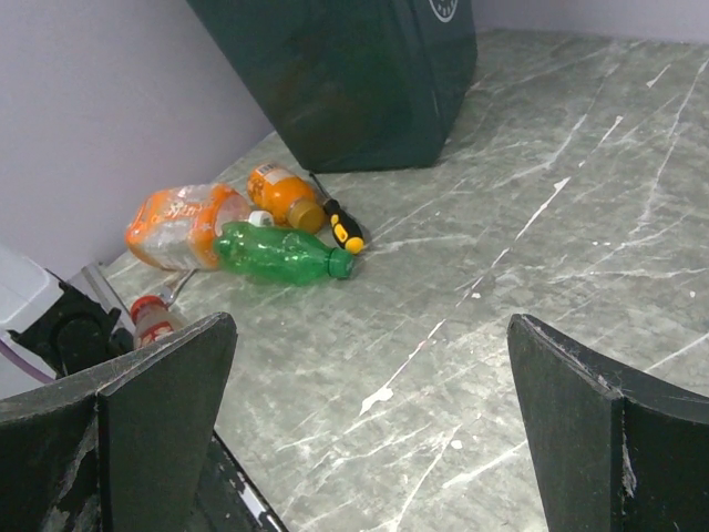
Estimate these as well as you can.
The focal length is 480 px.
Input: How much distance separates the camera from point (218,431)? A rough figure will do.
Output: About 47 cm.
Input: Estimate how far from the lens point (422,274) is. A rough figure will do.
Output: About 49 cm.
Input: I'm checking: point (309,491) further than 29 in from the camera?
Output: No.
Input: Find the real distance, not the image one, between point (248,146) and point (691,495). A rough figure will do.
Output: About 84 cm.
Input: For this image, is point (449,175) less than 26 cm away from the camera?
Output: No.
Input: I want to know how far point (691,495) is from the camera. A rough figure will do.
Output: About 6 cm.
